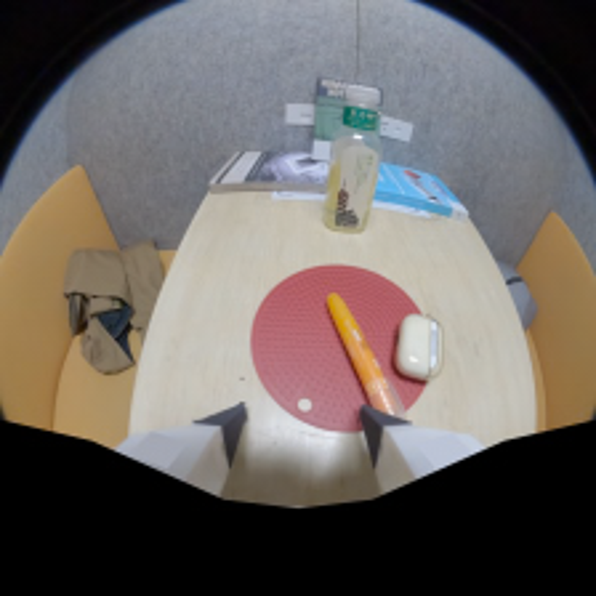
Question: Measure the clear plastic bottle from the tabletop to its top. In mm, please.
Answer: 171 mm.

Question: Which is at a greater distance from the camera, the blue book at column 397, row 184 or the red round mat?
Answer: The blue book.

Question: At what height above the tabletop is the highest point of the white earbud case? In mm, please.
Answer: 28 mm.

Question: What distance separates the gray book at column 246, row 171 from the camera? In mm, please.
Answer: 391 mm.

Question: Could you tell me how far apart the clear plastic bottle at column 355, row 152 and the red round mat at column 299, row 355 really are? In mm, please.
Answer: 220 mm.

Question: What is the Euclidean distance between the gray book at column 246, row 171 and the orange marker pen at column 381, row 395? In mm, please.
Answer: 428 mm.

